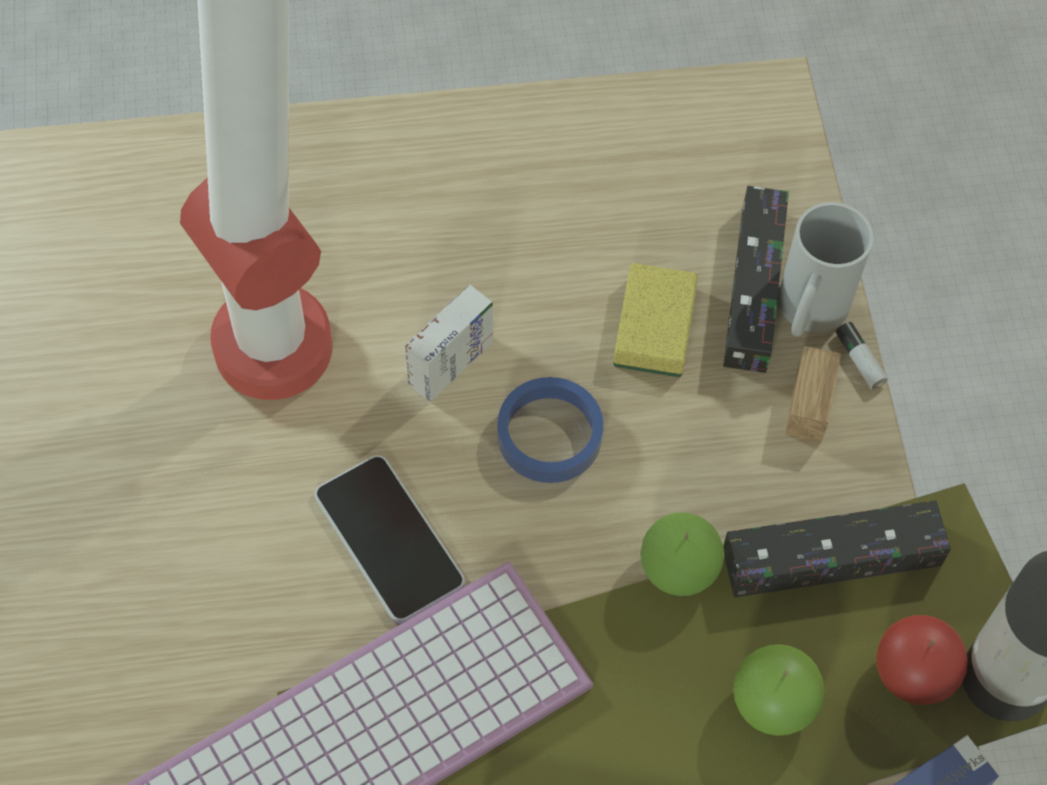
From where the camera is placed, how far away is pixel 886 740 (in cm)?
152.4

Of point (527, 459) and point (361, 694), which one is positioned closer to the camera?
point (361, 694)

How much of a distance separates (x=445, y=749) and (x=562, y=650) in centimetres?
12.9

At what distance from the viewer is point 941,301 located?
2.599 m

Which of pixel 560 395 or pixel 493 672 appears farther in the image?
pixel 560 395

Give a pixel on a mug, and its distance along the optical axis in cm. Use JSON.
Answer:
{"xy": [818, 283], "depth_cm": 161.9}

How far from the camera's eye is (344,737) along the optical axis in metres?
1.503

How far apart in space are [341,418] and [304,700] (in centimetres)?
27.2

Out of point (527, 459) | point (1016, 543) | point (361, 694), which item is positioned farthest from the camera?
point (1016, 543)

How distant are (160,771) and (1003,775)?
119.9 cm

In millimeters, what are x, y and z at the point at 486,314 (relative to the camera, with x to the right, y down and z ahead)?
(-33, -69, 1638)

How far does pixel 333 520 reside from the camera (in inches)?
63.03

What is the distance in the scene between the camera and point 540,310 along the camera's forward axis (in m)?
1.714

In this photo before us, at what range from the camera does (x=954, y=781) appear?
141.2 cm

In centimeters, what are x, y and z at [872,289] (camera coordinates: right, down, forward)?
(49.3, -14.6, 260.6)

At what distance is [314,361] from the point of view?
1.646 meters

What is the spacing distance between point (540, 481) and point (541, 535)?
0.167 feet

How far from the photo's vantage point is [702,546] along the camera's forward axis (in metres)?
1.535
